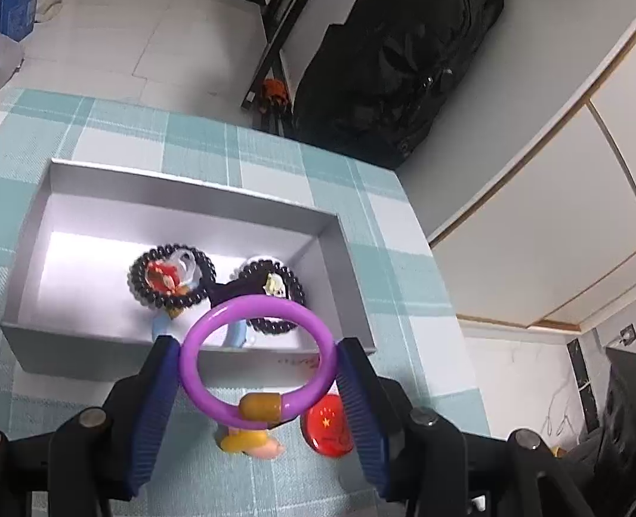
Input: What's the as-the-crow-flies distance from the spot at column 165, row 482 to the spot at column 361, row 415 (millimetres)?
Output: roughly 128 millimetres
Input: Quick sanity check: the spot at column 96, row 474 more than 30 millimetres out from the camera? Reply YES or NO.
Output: YES
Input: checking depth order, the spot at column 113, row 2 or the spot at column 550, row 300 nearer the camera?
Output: Looks like the spot at column 550, row 300.
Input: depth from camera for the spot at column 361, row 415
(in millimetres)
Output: It's 90 millimetres away.
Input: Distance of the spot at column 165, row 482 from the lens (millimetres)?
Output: 150 millimetres, roughly.
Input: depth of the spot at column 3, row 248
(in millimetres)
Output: I'd say 161 millimetres.
